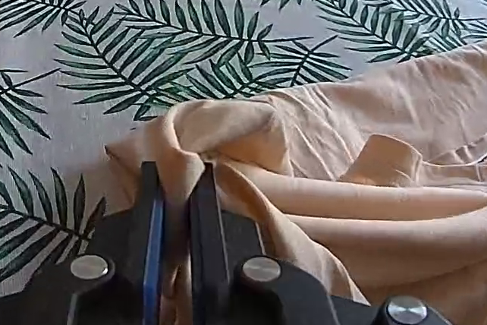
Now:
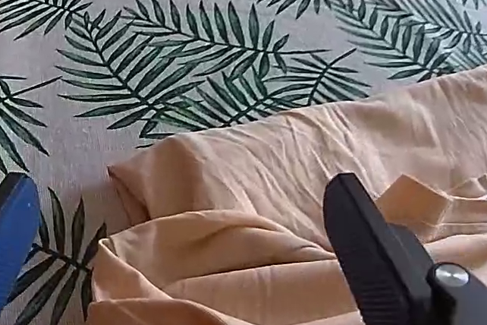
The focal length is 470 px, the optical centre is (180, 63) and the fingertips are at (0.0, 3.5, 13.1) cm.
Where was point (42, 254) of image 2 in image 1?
[46, 227]
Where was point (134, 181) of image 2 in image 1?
[129, 157]
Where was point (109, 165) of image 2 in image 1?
[106, 145]
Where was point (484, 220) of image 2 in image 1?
[461, 183]
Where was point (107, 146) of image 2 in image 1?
[104, 129]
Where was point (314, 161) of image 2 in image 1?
[296, 134]
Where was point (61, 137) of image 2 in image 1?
[61, 122]
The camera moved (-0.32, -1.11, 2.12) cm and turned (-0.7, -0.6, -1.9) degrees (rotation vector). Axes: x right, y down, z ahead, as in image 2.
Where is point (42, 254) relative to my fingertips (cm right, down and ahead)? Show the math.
Same point in image 1: (46, 227)
Lens distortion: too large to triangulate
Estimated depth ~ 19.4 cm
Right of the camera ~ -6.3 cm
Down from the camera ~ 8.6 cm
Offset = (right, down, depth) - fingertips = (-6.3, 8.6, 19.4) - (0.0, 3.5, 13.1) = (-6.3, 5.1, 6.3) cm
Would closing now pinch that exact spot? no
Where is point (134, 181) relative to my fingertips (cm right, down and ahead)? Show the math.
Same point in image 1: (129, 157)
Lens distortion: small
With the camera's turn undone = (129, 157) rotated by (0.7, 0.6, 1.9) degrees = (131, 149)
Shift in y = 149 - 181 = -32 px
Pixels from centre = 149 - 63 = 86 px
Depth = (focal length * move down - pixels from centre * move ahead) / shift = (470 * (-1.11) - 86 * 2.12) / (-32) = (-521.7 - 182.32) / (-32) = -704.02 / (-32) = 22.0 cm
Right of the camera ~ -2.2 cm
Down from the camera ~ 5.7 cm
Offset = (right, down, depth) - fingertips = (-2.2, 5.7, 22.0) - (0.0, 3.5, 13.1) = (-2.2, 2.2, 8.9) cm
Would closing now pinch that exact spot? no
